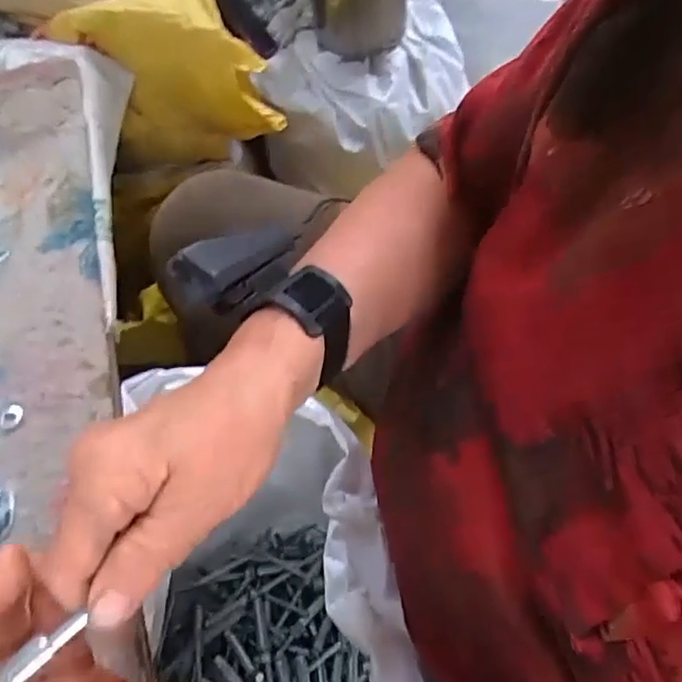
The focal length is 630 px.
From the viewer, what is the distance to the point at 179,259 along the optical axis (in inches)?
11.99

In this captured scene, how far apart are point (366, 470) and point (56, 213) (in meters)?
0.311

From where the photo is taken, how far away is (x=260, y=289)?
1.034 ft

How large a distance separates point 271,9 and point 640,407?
896 millimetres

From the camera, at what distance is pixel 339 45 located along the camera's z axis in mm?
895

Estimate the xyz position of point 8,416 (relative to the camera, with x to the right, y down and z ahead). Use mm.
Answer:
(-207, 46, 388)

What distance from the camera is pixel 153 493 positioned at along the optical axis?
247 millimetres

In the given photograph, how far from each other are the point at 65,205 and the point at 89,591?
0.333m

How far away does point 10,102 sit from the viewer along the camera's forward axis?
562 millimetres

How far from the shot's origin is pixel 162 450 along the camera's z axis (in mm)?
247

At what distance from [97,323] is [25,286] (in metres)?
0.069

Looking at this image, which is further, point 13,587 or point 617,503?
point 13,587

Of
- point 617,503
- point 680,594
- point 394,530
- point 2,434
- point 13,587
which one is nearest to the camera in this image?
point 680,594

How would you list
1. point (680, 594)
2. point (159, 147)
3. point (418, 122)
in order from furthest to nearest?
point (418, 122) → point (159, 147) → point (680, 594)

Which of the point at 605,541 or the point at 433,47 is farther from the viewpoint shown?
the point at 433,47

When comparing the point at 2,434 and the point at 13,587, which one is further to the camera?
the point at 2,434

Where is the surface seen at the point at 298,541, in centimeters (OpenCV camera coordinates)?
(-4.9, 22.4, 71.3)

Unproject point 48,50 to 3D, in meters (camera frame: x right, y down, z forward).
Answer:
(-0.286, -0.284, 0.593)

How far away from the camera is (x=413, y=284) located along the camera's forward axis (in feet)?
1.143

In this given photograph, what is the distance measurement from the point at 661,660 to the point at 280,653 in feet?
1.656

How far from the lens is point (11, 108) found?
558 millimetres

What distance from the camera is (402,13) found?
0.872m

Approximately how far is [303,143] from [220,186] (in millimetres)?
330
